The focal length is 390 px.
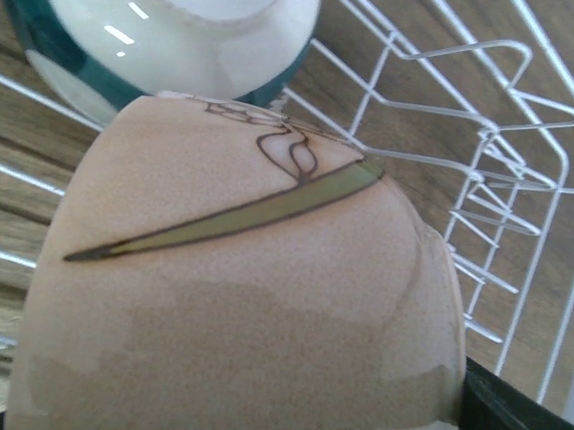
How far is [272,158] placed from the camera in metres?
0.066

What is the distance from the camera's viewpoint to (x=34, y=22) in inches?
4.14

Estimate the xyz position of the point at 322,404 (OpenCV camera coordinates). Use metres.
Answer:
(0.005, 0.025, 0.052)

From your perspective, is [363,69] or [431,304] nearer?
[431,304]

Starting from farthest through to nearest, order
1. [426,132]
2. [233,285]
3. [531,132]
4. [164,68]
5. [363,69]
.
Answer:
[531,132], [426,132], [363,69], [164,68], [233,285]

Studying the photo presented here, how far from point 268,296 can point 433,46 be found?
0.288m

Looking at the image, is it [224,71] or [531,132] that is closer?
[224,71]

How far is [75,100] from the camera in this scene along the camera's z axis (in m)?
0.130

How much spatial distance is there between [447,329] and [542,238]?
0.398 metres

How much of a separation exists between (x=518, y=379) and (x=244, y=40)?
43.9 cm

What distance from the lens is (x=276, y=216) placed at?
0.196ft

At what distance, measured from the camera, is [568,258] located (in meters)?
0.438

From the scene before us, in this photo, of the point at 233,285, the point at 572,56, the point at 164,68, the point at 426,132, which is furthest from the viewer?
the point at 572,56

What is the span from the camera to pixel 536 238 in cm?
39.8

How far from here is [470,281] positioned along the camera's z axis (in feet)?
1.117

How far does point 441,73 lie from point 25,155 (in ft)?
0.894

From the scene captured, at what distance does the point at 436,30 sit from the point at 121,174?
0.955ft

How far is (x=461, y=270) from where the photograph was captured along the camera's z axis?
326 millimetres

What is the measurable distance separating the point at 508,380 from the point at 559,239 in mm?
158

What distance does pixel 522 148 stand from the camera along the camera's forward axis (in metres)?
0.364

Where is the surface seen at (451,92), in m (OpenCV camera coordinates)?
(0.123, -0.092, 0.300)

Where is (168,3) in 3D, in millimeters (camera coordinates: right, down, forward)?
(-34, -60, 110)

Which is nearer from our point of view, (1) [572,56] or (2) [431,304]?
(2) [431,304]
